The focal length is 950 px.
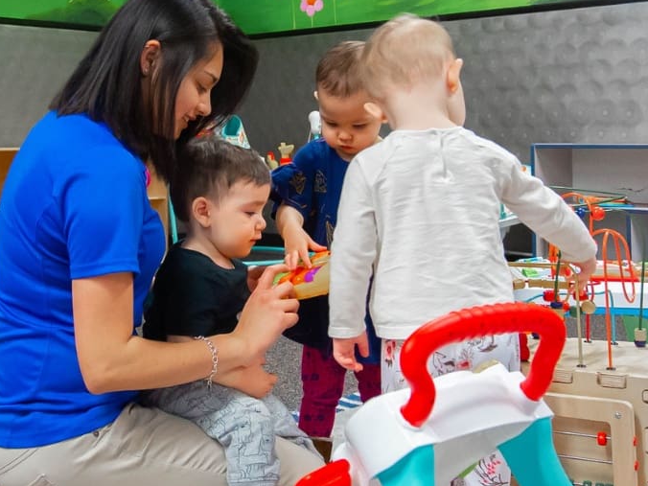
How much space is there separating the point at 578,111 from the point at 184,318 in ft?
14.0

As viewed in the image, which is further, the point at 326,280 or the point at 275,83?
the point at 275,83

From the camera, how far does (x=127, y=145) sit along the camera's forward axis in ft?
5.16

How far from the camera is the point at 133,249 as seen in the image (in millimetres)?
1471

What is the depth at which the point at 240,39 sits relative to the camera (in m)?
1.71

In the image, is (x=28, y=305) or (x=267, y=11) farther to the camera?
(x=267, y=11)

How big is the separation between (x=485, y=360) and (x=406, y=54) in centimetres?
52

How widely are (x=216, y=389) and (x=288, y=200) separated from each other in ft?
1.78

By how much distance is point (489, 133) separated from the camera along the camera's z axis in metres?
5.88

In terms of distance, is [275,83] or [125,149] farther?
[275,83]

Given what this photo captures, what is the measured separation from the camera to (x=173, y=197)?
1.78 metres

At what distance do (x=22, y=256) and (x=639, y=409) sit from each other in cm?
104

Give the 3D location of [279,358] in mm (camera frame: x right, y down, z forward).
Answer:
(-166, 427, 3508)

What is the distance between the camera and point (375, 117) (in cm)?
170

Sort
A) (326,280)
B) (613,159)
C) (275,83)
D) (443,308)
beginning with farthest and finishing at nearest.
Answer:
(275,83) > (613,159) > (326,280) > (443,308)

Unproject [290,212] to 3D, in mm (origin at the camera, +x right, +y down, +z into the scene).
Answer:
(-72, -66, 2043)

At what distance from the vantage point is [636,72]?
5.29 m

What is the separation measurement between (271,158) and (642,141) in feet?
6.78

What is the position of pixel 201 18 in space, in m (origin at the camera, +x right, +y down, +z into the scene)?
(-0.21, -0.38, 1.61)

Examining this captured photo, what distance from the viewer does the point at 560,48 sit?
5.56m

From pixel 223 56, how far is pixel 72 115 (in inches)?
12.2

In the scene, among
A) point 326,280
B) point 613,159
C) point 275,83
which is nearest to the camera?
point 326,280

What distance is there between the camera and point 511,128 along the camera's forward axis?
5785 mm
